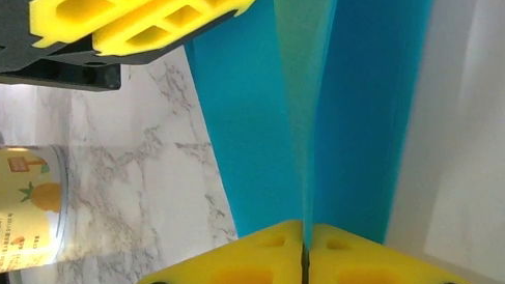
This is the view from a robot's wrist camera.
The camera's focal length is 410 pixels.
**How far should the hand move laterally to line up with the can at (x=21, y=188)?
a. left by 15.9 cm
b. right by 15.9 cm**
a

**Guess how far the can at (x=21, y=188) is from the lens.
a. 10.1 cm
b. 22.3 cm
c. 33.1 cm
d. 15.0 cm**
b

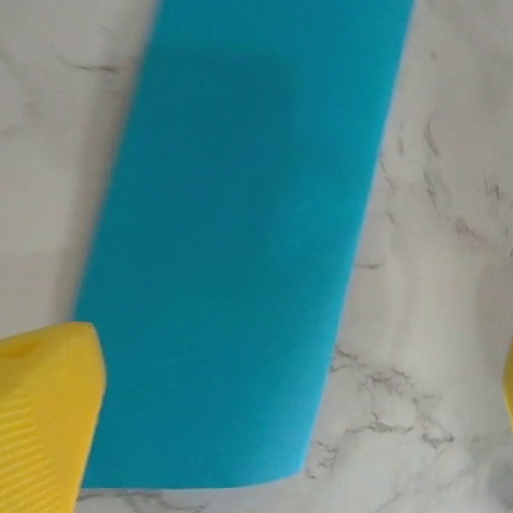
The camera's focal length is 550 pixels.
**How far should the hand move laterally to line up with the blue sheet at (x=224, y=249)?
a. left by 2.5 cm
b. right by 2.5 cm**
a

**Guess how far the blue sheet at (x=224, y=249) is from the lens.
a. 16.9 cm
b. 25.5 cm**
a

